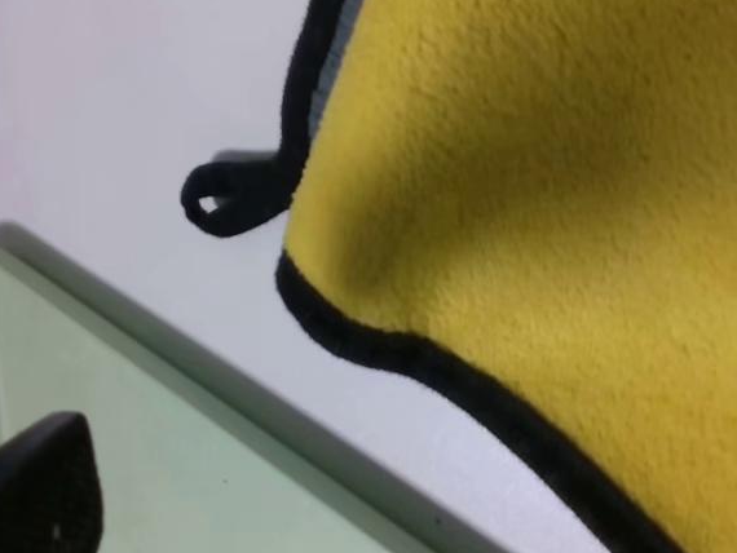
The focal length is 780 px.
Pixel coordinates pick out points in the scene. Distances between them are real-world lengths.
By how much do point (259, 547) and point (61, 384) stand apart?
0.12m

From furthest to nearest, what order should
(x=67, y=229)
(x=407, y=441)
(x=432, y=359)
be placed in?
(x=67, y=229) → (x=407, y=441) → (x=432, y=359)

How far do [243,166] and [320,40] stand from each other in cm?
4.7

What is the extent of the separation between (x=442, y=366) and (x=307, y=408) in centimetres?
9.0

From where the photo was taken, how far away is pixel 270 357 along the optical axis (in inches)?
9.77

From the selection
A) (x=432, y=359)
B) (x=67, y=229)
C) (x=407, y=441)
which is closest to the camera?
(x=432, y=359)

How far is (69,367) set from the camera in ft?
1.10

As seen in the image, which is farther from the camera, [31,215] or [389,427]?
[31,215]

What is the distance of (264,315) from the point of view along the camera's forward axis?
243 mm

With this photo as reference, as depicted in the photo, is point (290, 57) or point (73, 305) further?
point (73, 305)

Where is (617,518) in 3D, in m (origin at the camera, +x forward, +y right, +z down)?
(0.153, 0.048, 0.047)

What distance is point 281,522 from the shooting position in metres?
0.27

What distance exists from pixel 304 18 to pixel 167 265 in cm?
11.3

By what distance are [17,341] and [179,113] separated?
0.18 metres

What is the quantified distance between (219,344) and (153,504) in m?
0.10

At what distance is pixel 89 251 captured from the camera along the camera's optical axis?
300 millimetres

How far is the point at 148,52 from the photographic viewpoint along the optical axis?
237 millimetres

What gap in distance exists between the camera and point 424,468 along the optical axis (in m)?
0.22

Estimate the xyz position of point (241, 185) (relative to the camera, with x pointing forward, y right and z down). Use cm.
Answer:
(22.0, -3.6, -2.6)

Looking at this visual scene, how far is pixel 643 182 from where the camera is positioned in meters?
0.13

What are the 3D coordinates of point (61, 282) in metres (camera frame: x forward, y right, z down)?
(0.324, -0.124, 0.002)

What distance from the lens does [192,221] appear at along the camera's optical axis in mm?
236

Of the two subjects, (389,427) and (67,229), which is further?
(67,229)
